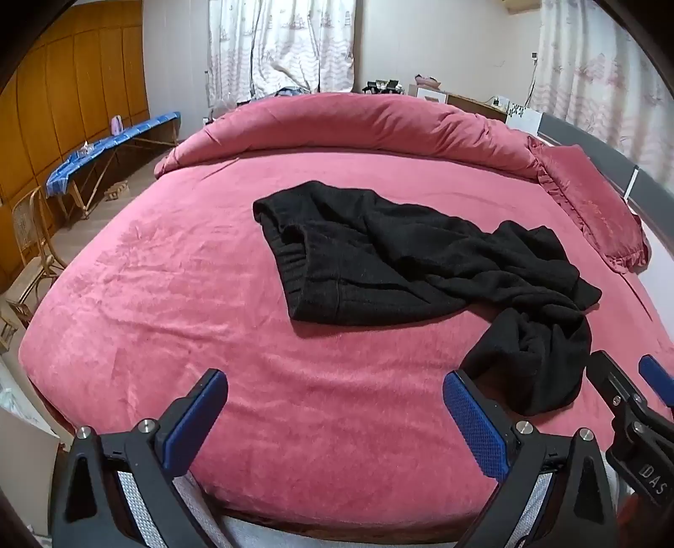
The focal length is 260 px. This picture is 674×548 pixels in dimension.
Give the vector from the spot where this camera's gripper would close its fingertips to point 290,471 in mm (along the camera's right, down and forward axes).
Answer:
(-44, 142, 85)

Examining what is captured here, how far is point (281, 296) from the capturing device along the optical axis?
350 mm

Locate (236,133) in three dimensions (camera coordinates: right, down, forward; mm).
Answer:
(-302, -505, 648)

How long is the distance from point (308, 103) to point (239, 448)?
850 millimetres

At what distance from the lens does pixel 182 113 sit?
7.506 feet

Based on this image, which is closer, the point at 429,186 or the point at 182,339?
the point at 182,339

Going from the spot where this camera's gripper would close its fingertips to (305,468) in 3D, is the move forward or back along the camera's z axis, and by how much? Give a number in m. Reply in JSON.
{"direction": "forward", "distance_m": 0.087}

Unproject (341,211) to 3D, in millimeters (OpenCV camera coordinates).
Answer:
(12, -144, 427)

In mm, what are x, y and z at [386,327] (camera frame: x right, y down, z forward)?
(66, 40, 322)

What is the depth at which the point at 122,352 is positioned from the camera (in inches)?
10.97

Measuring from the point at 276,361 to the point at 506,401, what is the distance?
0.945ft

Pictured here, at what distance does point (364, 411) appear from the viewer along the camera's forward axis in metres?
0.259

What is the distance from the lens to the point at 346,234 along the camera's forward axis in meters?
0.390

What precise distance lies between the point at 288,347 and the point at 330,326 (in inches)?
2.31

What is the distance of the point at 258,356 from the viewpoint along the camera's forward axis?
0.296 meters

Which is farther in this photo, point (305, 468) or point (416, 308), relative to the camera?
point (416, 308)

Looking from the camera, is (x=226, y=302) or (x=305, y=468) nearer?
(x=305, y=468)

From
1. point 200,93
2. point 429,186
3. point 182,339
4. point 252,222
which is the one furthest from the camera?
point 200,93

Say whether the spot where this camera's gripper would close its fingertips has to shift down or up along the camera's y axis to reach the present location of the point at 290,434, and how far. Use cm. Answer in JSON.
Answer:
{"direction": "down", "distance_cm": 11.0}

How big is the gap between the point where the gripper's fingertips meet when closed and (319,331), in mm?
188

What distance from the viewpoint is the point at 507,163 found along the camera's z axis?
77.4cm

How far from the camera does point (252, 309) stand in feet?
1.106

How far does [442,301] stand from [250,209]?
400 mm

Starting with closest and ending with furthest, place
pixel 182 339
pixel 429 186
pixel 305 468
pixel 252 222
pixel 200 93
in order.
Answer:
pixel 305 468
pixel 182 339
pixel 252 222
pixel 429 186
pixel 200 93

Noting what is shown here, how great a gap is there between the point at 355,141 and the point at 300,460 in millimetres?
834

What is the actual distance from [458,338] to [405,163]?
60.4 centimetres

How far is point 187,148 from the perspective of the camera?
2.202 ft
